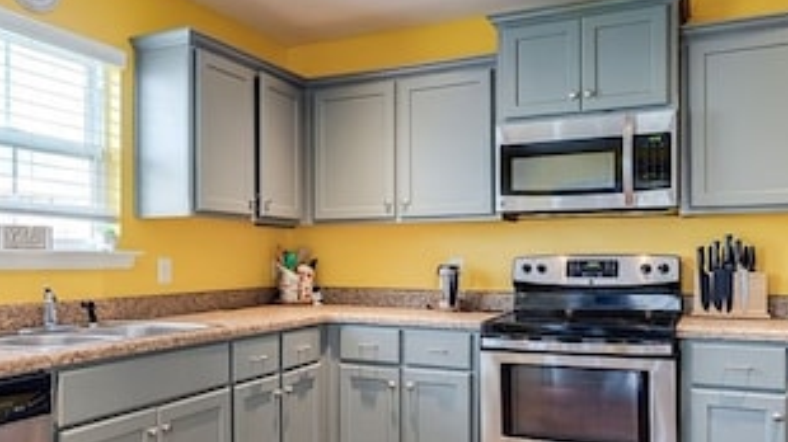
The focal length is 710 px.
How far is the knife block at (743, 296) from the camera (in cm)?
319.1
